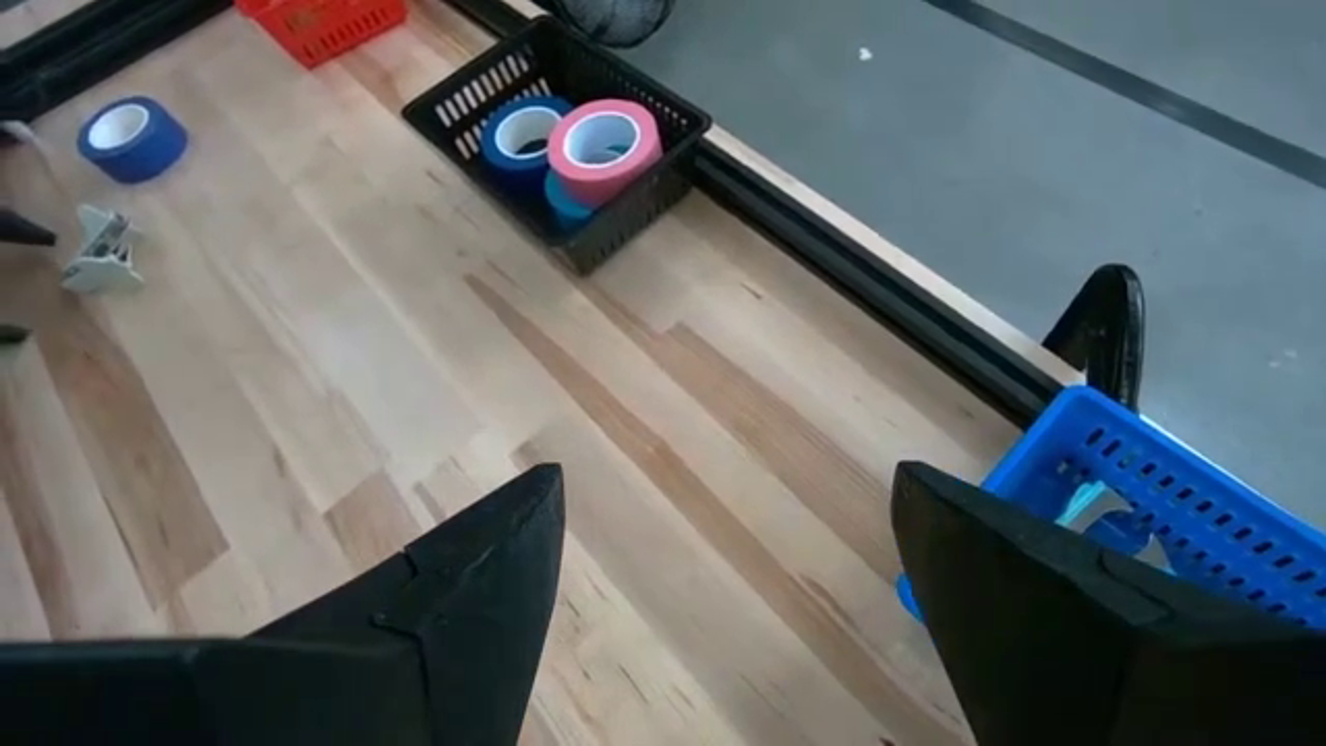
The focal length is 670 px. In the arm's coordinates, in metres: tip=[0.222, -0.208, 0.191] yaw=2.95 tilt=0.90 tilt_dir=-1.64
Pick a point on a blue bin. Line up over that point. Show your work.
Blue bin: pixel (1246, 550)
Going straight down, the gripper lands at: (773, 658)
Offset right in the picture ≈ 0.176 m
Offset up in the picture ≈ 0.029 m
Picture right, in the arm's axes = (cos(yaw), sin(yaw)) = (cos(2.95), sin(2.95)) = (-0.982, 0.190)
Picture up, in the arm's axes = (-sin(yaw), cos(yaw)) = (-0.190, -0.982)
Move = offset right × picture right + offset up × picture up = 0.176 × (-0.982, 0.190) + 0.029 × (-0.190, -0.982) = (-0.178, 0.005) m
New position = tip + move = (0.222, -0.208) + (-0.178, 0.005) = (0.044, -0.203) m
Distance to move = √((-0.178)² + 0.005²) = 0.178 m
Lined up to begin with (within 0.02 m)? 0.178 ≥ 0.02, so no
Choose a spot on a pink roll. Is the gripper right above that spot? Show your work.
Pink roll: pixel (606, 146)
Going straight down, the gripper lands at: (773, 658)
Offset right in the picture ≈ -0.075 m
Offset up in the picture ≈ 0.269 m
Picture right, in the arm's axes = (cos(yaw), sin(yaw)) = (cos(2.95), sin(2.95)) = (-0.982, 0.190)
Picture up, in the arm's axes = (-sin(yaw), cos(yaw)) = (-0.190, -0.982)
Move = offset right × picture right + offset up × picture up = -0.075 × (-0.982, 0.190) + 0.269 × (-0.190, -0.982) = (0.023, -0.278) m
New position = tip + move = (0.222, -0.208) + (0.023, -0.278) = (0.245, -0.486) m
Distance to move = √(0.023² + (-0.278)²) = 0.279 m
Lined up (within 0.02 m)? 0.279 ≥ 0.02, so no
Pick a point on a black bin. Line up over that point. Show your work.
Black bin: pixel (545, 63)
Going straight down, the gripper lands at: (773, 658)
Offset right in the picture ≈ -0.119 m
Offset up in the picture ≈ 0.353 m
Picture right, in the arm's axes = (cos(yaw), sin(yaw)) = (cos(2.95), sin(2.95)) = (-0.982, 0.190)
Picture up, in the arm's axes = (-sin(yaw), cos(yaw)) = (-0.190, -0.982)
Move = offset right × picture right + offset up × picture up = -0.119 × (-0.982, 0.190) + 0.353 × (-0.190, -0.982) = (0.050, -0.369) m
New position = tip + move = (0.222, -0.208) + (0.050, -0.369) = (0.272, -0.577) m
Distance to move = √(0.050² + (-0.369)²) = 0.372 m
Lined up to begin with (within 0.02 m)? 0.372 ≥ 0.02, so no
